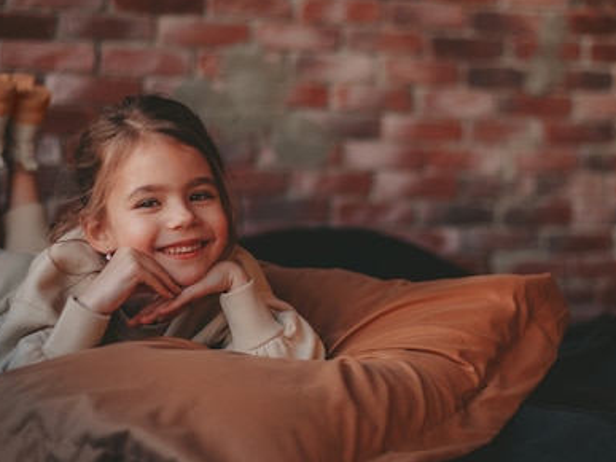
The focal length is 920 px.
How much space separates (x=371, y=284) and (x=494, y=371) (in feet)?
1.28

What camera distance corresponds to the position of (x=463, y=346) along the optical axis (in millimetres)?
1223

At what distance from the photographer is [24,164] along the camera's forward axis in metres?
1.89

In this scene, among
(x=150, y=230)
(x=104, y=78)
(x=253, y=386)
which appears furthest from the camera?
(x=104, y=78)

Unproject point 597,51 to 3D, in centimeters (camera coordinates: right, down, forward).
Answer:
(75, -46, 233)

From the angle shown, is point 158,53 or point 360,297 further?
point 158,53

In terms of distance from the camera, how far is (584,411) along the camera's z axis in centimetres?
122

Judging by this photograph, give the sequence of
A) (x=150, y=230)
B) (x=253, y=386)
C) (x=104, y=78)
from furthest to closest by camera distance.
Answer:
(x=104, y=78)
(x=150, y=230)
(x=253, y=386)

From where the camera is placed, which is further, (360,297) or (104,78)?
(104,78)

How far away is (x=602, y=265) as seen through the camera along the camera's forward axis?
235 centimetres

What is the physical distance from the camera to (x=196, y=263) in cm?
137

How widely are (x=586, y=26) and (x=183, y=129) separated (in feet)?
4.36

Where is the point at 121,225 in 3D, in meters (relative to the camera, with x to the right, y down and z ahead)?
(-0.28, -0.01, 1.38)

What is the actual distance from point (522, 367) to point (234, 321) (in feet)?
1.36

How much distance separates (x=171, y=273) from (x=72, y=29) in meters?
0.98

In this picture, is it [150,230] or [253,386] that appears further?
[150,230]

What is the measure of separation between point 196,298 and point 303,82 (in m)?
1.00

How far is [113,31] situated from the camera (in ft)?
7.02

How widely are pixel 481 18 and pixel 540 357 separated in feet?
3.97

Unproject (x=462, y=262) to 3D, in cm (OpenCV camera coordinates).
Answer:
(39, 8, 230)

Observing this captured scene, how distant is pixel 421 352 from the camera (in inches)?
47.6

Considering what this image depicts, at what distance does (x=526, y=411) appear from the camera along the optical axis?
1.19m

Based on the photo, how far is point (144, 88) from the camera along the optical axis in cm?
216
